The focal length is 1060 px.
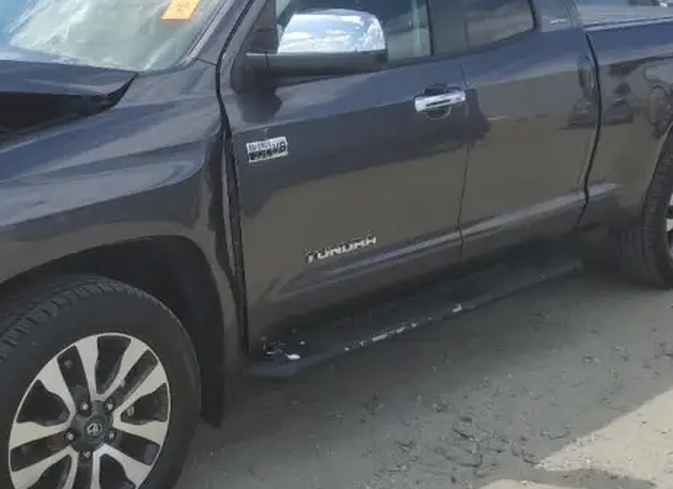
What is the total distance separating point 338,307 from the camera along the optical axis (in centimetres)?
388

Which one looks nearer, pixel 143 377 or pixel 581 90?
pixel 143 377

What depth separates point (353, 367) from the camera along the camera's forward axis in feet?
15.2

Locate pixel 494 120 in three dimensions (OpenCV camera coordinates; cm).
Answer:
(63, -50, 435)

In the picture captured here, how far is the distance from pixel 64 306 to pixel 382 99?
1.52 meters

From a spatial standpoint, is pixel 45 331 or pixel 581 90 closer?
pixel 45 331

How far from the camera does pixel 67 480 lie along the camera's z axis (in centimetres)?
300

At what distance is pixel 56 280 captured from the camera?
2.95 meters

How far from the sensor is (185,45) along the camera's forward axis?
134 inches

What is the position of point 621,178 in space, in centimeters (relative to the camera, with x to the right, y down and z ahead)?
(135, -32, 522)

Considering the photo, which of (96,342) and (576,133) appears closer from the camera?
(96,342)

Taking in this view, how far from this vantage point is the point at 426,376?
4594mm

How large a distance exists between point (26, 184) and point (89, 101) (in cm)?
37

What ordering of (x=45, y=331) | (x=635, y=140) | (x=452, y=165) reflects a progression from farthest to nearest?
1. (x=635, y=140)
2. (x=452, y=165)
3. (x=45, y=331)

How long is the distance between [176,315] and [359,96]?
1.02 metres

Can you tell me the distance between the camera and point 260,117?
3437 mm

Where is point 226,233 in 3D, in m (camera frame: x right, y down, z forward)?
(-0.35, -0.03, 3.36)

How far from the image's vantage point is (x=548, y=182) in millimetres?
4745

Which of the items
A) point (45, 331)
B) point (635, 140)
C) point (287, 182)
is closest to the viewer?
point (45, 331)

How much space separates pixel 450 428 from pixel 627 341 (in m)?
1.41

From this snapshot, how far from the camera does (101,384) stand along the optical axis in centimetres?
302

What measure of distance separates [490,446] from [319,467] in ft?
2.16

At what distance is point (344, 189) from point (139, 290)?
0.92 m
